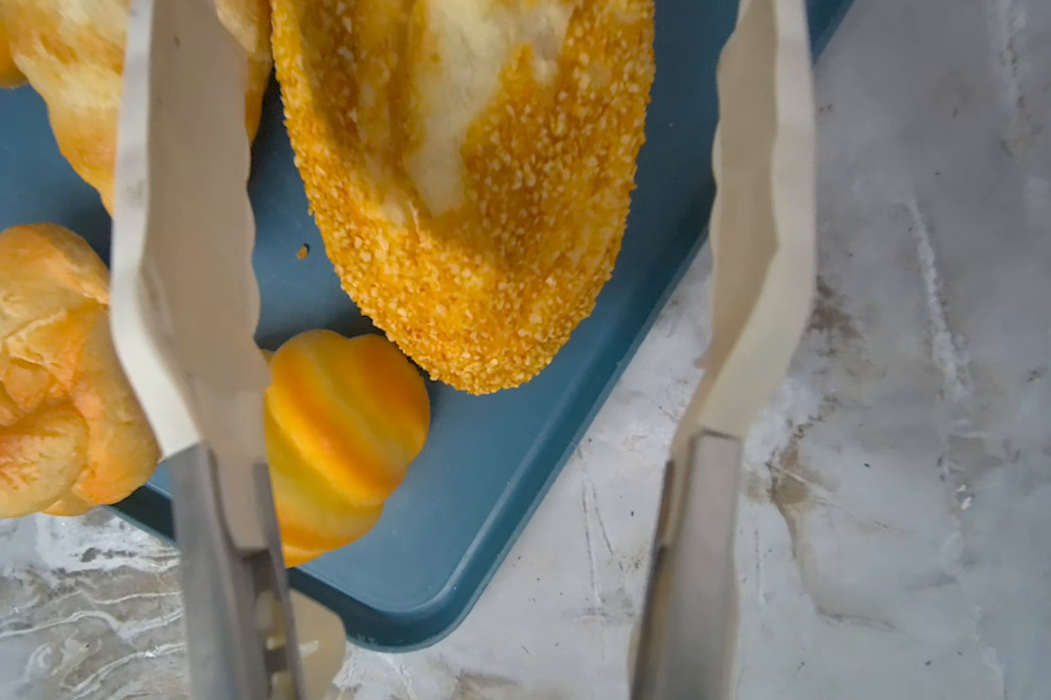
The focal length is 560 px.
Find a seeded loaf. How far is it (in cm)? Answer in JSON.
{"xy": [469, 168], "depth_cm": 10.9}
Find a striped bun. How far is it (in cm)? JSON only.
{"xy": [340, 426], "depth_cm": 16.7}
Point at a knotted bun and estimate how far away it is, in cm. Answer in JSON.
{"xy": [13, 375], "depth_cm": 16.9}
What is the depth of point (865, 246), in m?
0.186
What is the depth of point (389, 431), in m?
0.177
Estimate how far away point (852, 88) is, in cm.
17.5
